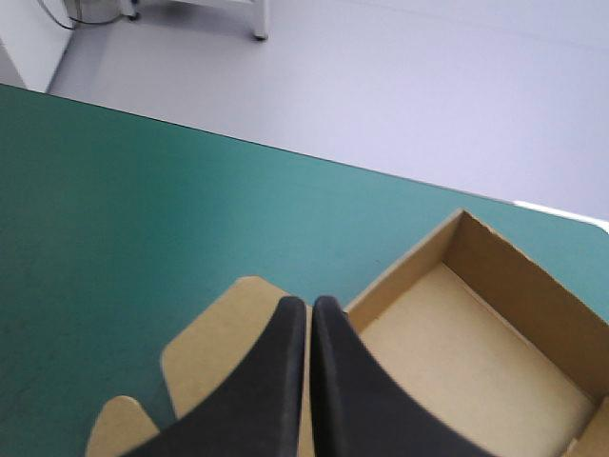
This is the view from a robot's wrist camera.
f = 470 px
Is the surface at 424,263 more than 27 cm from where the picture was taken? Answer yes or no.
Yes.

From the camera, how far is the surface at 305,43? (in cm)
Around 134.1 cm.

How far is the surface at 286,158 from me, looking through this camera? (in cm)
Around 67.8 cm.

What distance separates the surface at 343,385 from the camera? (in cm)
Around 7.9 cm.

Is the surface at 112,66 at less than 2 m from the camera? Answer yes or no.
Yes.

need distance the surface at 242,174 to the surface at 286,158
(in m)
Around 0.071 m.

